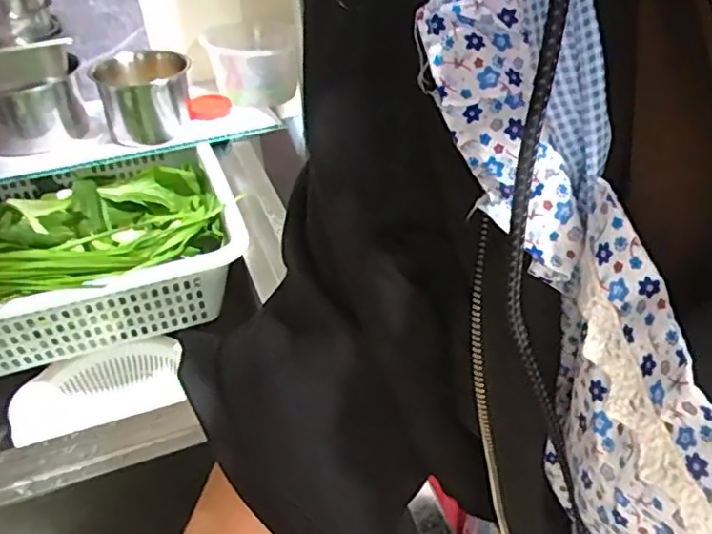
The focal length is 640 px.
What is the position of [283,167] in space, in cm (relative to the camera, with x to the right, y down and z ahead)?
(-13.1, -18.0, 114.9)

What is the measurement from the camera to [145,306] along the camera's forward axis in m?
0.746

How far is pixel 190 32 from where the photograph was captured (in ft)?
3.358

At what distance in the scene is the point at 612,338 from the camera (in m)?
0.191

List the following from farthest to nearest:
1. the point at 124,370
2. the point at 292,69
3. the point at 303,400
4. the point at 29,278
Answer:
the point at 292,69 → the point at 124,370 → the point at 29,278 → the point at 303,400

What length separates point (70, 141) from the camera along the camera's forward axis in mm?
952

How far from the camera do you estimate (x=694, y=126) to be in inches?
6.88

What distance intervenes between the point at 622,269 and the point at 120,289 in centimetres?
60.6

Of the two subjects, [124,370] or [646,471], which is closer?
[646,471]

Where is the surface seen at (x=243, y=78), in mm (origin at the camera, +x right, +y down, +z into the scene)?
(-177, -296, 1000)

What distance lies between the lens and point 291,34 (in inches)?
40.17

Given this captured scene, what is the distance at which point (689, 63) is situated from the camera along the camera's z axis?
0.171 meters

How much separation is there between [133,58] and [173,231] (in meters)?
0.339

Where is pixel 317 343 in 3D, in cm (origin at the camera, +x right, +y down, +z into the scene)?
(-1.9, 3.8, 31.6)

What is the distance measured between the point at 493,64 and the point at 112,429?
46.2 centimetres

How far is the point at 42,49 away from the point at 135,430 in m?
0.603

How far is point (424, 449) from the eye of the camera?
31.9cm

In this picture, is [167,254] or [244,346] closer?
[244,346]

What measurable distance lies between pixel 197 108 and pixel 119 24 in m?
0.204

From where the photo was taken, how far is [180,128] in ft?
3.064

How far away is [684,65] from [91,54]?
1.032m

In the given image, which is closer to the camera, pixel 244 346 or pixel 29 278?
pixel 244 346

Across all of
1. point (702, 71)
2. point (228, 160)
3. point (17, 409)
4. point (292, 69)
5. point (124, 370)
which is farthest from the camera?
point (292, 69)
